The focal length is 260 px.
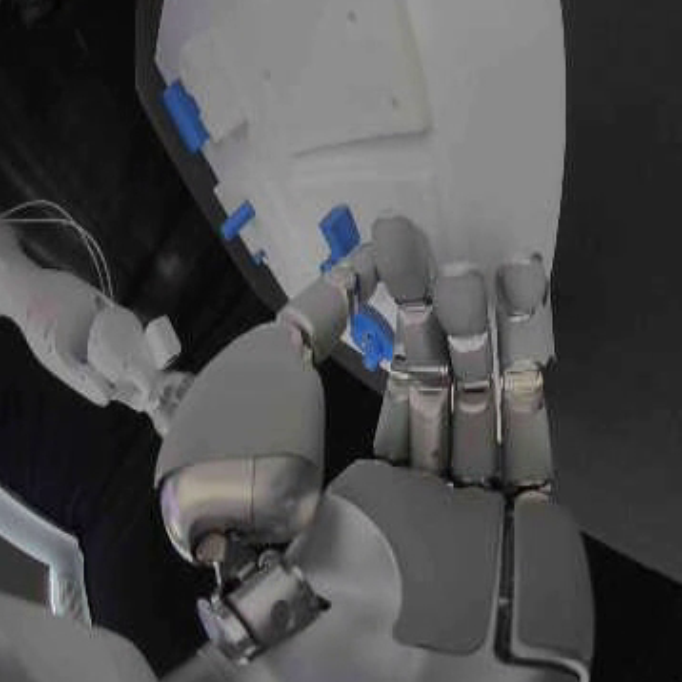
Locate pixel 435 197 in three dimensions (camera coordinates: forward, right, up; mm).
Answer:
(100, 41, 50)

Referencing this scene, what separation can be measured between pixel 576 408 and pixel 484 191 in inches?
5.51

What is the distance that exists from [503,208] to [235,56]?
0.174m

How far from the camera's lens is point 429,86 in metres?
0.074

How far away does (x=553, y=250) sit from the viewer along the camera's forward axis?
0.080 metres

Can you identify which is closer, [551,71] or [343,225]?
[551,71]

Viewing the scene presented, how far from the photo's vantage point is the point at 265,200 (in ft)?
0.730

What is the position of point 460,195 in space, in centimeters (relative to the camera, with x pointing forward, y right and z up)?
(9.7, 5.1, 5.0)

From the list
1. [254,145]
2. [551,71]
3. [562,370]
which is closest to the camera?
[551,71]

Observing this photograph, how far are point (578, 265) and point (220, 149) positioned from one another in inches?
12.79

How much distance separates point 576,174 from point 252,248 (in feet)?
1.192

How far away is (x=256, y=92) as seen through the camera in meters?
0.139

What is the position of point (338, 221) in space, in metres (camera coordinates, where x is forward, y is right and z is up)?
(0.141, -0.002, 0.054)

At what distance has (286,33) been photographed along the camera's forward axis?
86 mm

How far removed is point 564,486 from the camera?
0.203 m

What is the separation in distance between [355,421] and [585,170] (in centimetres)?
63.9

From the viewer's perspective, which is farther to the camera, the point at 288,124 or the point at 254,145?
the point at 254,145

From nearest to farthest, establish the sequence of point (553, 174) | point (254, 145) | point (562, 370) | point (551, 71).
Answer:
point (551, 71) → point (553, 174) → point (562, 370) → point (254, 145)

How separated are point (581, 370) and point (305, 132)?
193 mm

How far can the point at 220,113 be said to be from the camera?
0.165 m

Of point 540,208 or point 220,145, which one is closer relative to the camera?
point 540,208

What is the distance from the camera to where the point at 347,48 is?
7.5 cm

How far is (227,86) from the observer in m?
0.142
